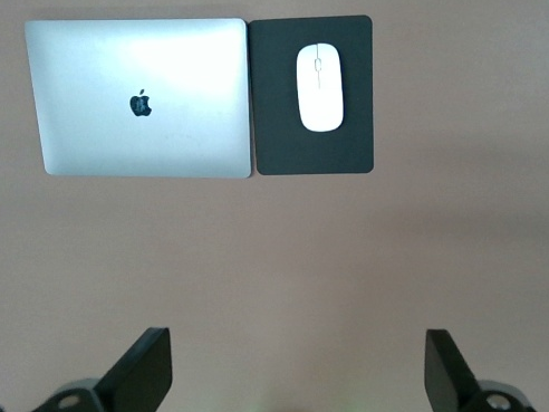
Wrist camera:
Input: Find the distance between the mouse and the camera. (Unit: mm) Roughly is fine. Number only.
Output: 573
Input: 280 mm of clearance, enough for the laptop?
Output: Yep
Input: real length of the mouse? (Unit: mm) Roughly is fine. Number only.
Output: 113
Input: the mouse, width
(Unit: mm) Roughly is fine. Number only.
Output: 58
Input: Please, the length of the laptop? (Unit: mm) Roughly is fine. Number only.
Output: 304
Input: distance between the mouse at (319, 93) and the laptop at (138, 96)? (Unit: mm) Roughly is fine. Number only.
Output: 248
